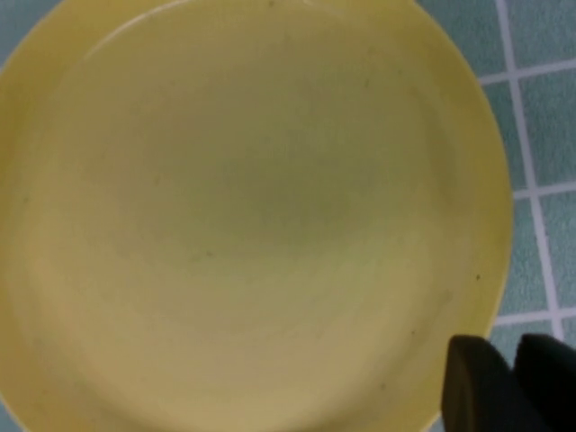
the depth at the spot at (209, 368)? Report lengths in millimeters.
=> 200
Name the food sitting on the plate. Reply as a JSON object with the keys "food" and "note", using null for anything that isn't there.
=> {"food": null, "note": "The plate is empty; there is no food on it."}
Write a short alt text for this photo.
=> Empty yellow plate on a grey tiled surface
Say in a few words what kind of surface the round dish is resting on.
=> A grey surface with pale grid lines
